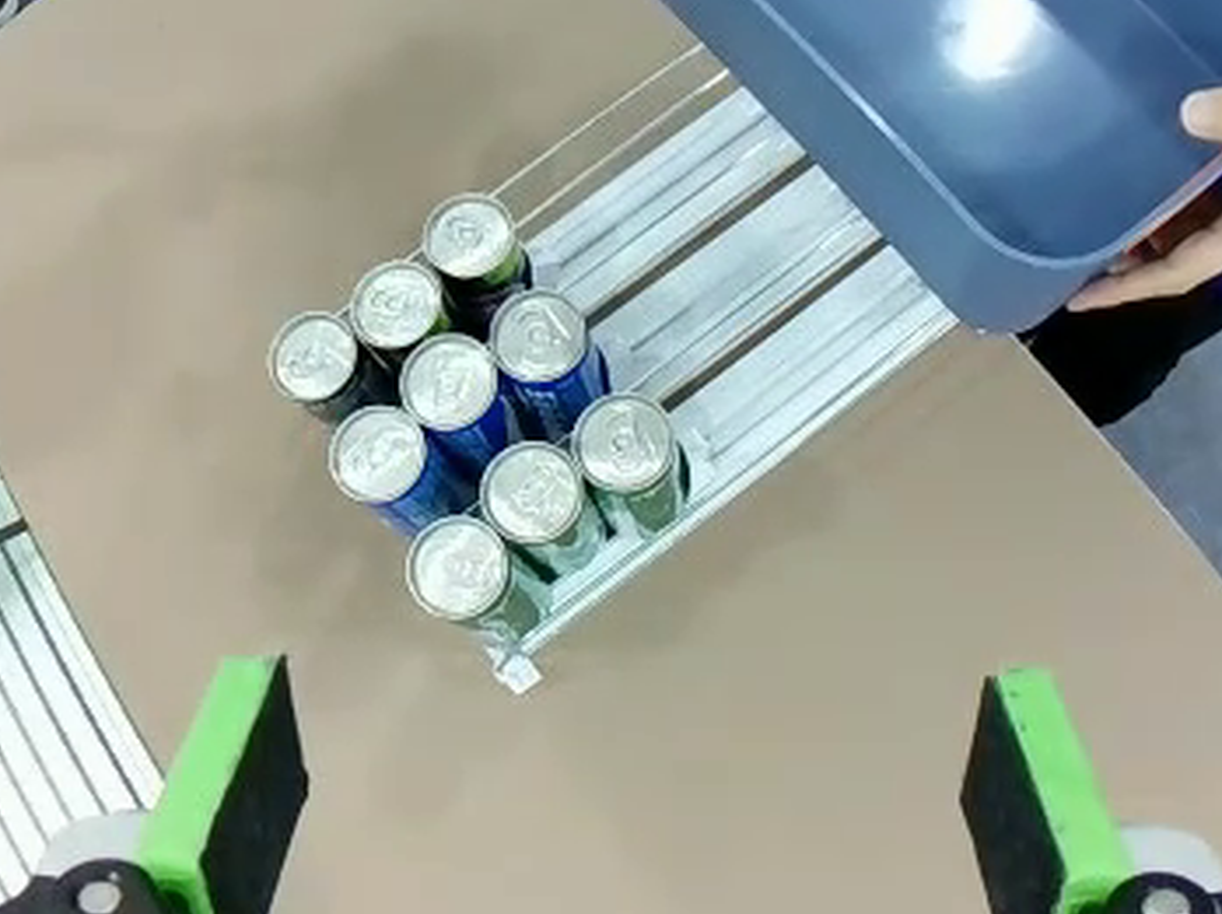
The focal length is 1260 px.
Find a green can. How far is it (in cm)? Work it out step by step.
Location: (628, 449)
Opposite edges: (590, 485), (678, 441)
Size in the image = sqrt((678 - 590)^2 + (485 - 441)^2) = 98 px
Real size: about 4.9 cm
Depth = focal length * real size / size in the image = 1260 * 4.9 / 98 = 63.0 cm
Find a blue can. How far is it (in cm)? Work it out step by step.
Location: (540, 344)
Opposite edges: (513, 384), (589, 334)
Size in the image = sqrt((589 - 513)^2 + (384 - 334)^2) = 91 px
Real size: about 4.7 cm
Depth = focal length * real size / size in the image = 1260 * 4.7 / 91 = 65.1 cm
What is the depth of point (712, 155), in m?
0.827
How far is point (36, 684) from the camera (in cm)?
90.1
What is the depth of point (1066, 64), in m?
0.554
